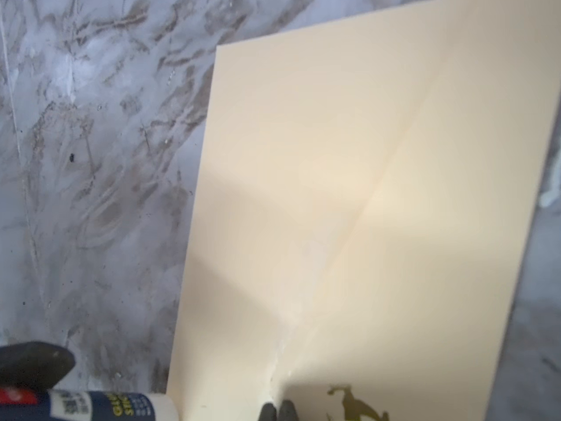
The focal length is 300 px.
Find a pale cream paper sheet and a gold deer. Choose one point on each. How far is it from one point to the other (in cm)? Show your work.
Pale cream paper sheet: pixel (379, 126), depth ≈ 8.4 cm
Gold deer: pixel (356, 409), depth ≈ 8.5 cm
Gap in the image plane ≈ 7.6 cm
Depth gap = 8.5 − 8.4 = 0.1 cm
Total distance = √(gap in the image plane² + depth gap²) = √(7.6² + 0.1²) = 7.6 cm
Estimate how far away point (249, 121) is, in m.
0.11
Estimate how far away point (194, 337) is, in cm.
12.3
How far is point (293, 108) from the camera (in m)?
0.10
